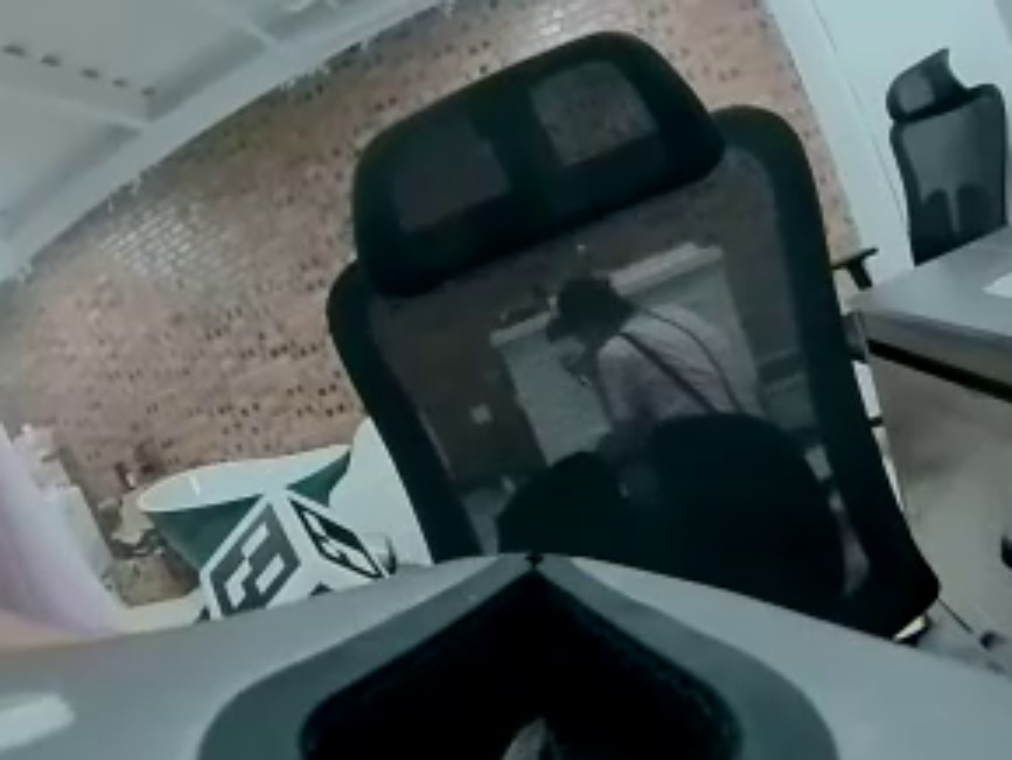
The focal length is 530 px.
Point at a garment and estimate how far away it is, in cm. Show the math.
Location: (667, 362)
Opposite edges: (598, 372), (744, 355)
Size in the image = sqrt((744 - 598)^2 + (372 - 355)^2) = 147 px
Physical size: about 13.9 cm
Distance from the camera = focal length * physical size / size in the image = 530 * 13.9 / 147 = 50.1 cm
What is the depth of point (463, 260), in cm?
51.1
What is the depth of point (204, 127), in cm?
266.8
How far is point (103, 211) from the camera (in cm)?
278.8
